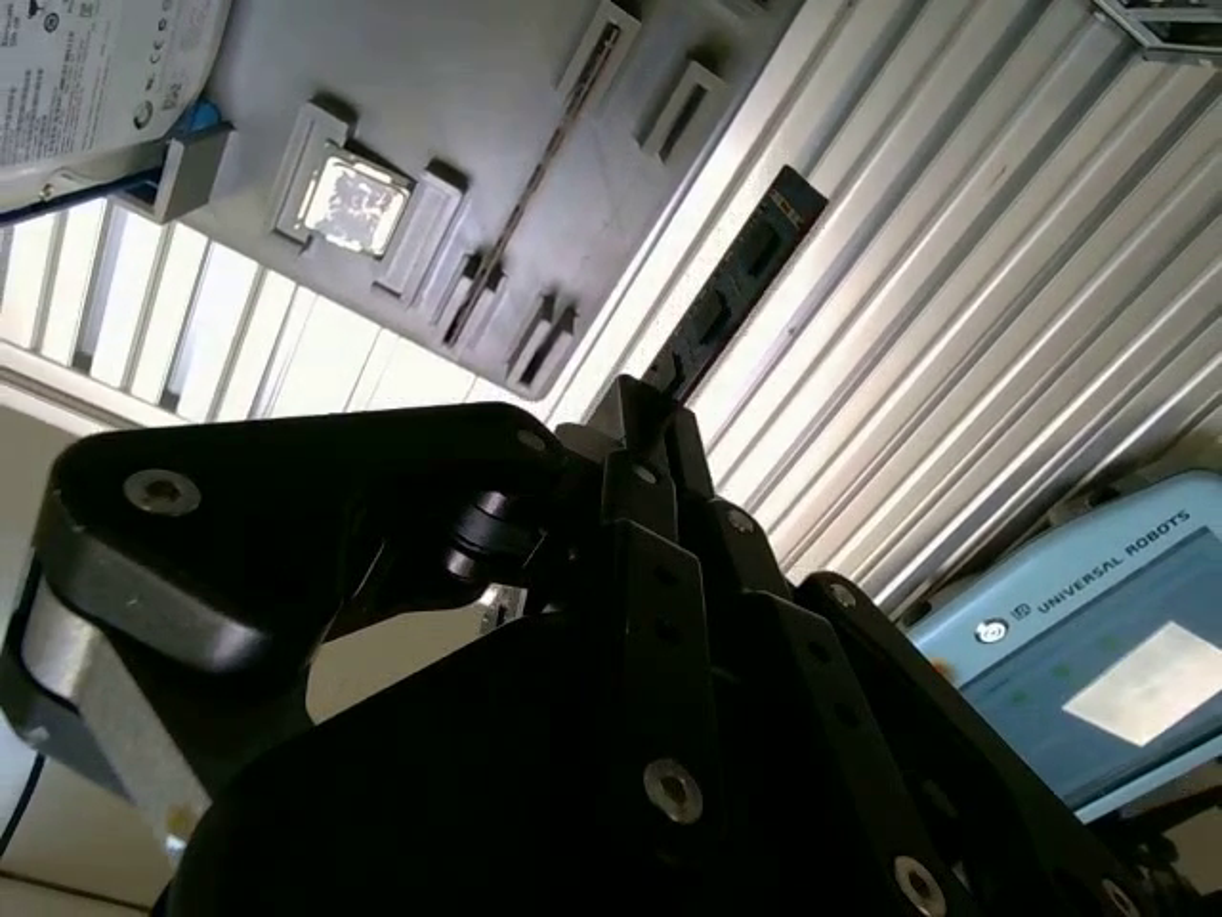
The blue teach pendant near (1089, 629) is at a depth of 15 inches.
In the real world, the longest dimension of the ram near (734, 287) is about 2 inches.
